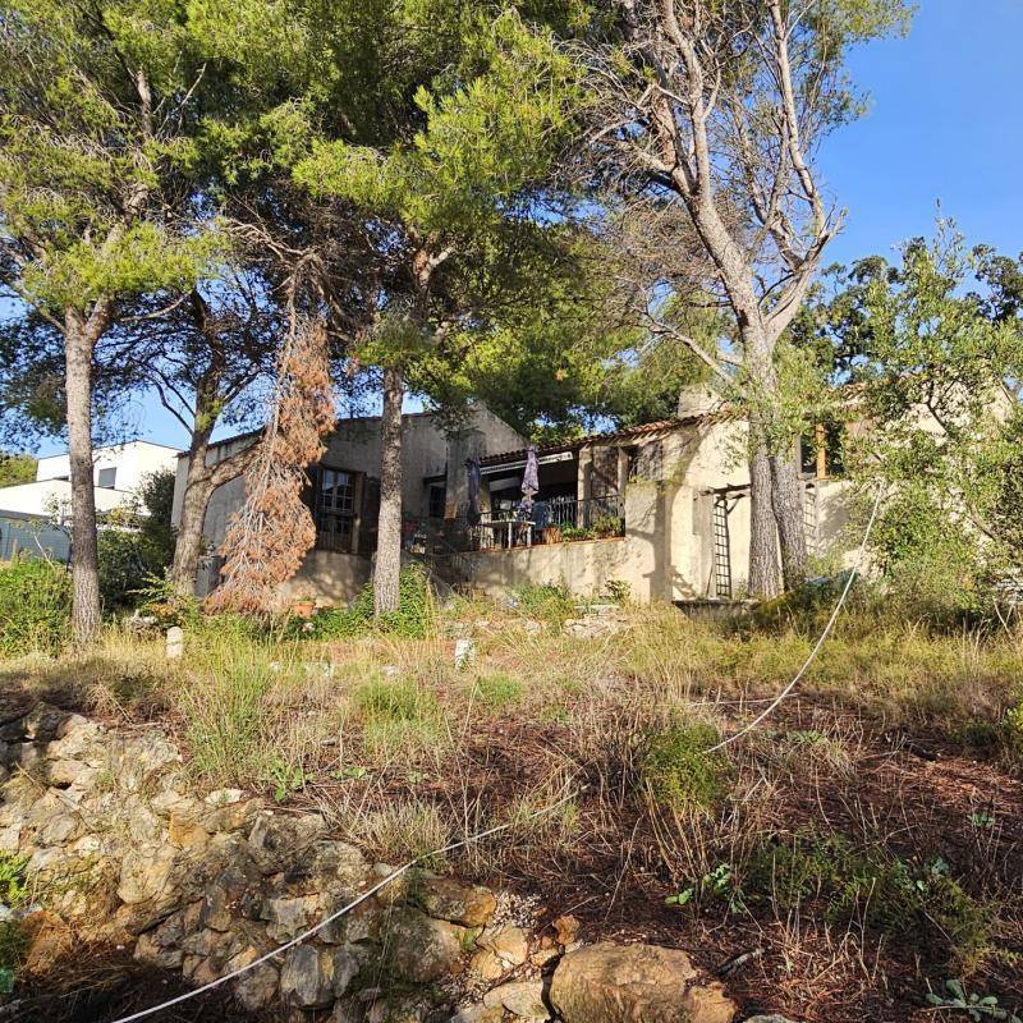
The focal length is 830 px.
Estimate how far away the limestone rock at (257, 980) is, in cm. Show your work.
Opposite edges: (252, 946), (252, 1011)
Actual span ≈ 34.2 cm
Span in the image = 1011 - 946 = 65 px
Depth = focal length · actual span / span in the image = 830 · 34.2 / 65 = 436.7 cm
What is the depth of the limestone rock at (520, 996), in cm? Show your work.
Opposite edges: (482, 1001), (543, 994)
Actual span ≈ 25.2 cm
Span in the image = √((543 - 482)² + (1001 - 994)²) = 61 px
Depth = focal length · actual span / span in the image = 830 · 25.2 / 61 = 342.9 cm
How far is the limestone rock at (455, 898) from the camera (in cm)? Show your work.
Opposite edges: (413, 889), (496, 909)
Actual span ≈ 40.1 cm
Span in the image = √((496 - 413)² + (909 - 889)²) = 85 px
Depth = focal length · actual span / span in the image = 830 · 40.1 / 85 = 391.6 cm
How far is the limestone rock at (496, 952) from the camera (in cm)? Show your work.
Opposite edges: (474, 954), (529, 954)
Actual span ≈ 24.3 cm
Span in the image = 529 - 474 = 55 px
Depth = focal length · actual span / span in the image = 830 · 24.3 / 55 = 366.7 cm
